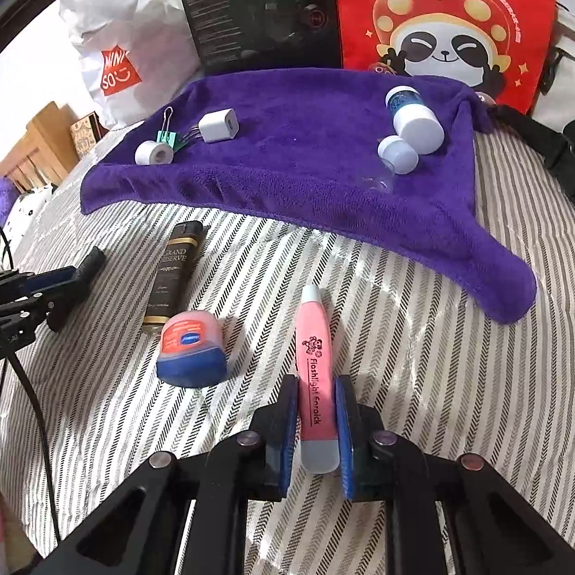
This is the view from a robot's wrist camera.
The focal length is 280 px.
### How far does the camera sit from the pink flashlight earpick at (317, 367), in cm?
12.0 centimeters

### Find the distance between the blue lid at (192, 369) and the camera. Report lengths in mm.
119 millimeters

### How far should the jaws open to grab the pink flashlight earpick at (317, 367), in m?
0.014 meters

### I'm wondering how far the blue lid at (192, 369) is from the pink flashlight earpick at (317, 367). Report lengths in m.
0.057 meters

